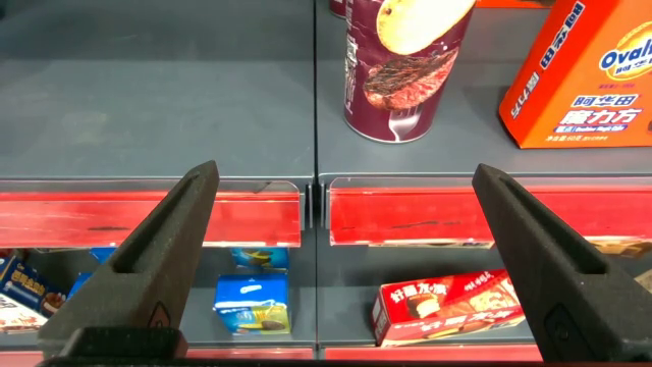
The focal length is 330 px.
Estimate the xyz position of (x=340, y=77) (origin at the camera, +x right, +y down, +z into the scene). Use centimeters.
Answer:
(1.4, -9.0, 28.1)

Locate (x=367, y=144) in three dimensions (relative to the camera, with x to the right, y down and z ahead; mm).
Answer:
(30, -28, 234)

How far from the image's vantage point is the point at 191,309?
560 mm

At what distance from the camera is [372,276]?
23.58 inches

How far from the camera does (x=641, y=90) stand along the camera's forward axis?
0.194 m

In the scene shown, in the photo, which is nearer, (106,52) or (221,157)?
(221,157)

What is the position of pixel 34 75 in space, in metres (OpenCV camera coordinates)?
(-0.247, -0.093, 0.282)

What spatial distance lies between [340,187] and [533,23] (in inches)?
11.61

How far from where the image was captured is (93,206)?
0.213m

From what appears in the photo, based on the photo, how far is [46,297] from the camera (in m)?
0.502

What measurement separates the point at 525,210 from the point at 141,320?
103 mm

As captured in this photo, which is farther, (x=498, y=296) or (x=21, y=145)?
(x=498, y=296)

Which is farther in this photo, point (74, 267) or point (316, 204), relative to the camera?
point (74, 267)

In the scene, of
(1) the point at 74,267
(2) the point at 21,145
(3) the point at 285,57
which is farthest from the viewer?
(1) the point at 74,267

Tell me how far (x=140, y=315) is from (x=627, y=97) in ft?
0.878

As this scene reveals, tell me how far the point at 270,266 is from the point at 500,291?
0.364 metres

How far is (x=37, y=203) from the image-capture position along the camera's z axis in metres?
0.211

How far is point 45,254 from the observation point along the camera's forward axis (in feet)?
1.944

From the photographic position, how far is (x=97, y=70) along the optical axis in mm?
286

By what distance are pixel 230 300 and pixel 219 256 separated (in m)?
0.183

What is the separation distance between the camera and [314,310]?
0.564 metres

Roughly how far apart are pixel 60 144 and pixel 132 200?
3.07 inches

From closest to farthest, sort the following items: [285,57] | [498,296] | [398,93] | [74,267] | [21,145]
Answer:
[398,93], [21,145], [285,57], [498,296], [74,267]
